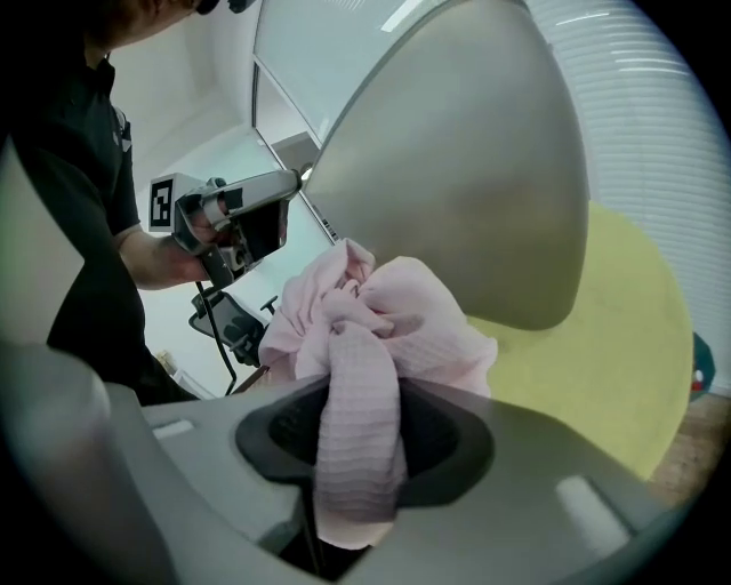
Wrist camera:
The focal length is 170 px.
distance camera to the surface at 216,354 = 5.2 feet.
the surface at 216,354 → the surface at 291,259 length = 4.8 feet.
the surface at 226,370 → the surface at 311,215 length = 7.1 feet.
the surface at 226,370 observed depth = 5.5 feet.
